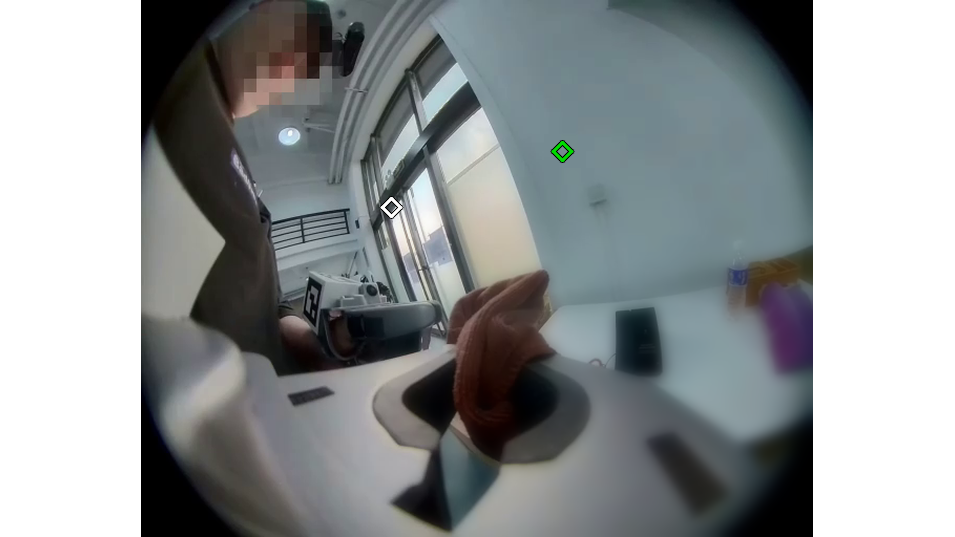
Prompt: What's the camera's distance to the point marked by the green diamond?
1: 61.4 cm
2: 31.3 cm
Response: 1: 61.4 cm

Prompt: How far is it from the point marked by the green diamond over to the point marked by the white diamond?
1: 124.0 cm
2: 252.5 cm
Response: 2: 252.5 cm

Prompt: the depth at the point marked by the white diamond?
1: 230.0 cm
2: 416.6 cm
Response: 1: 230.0 cm

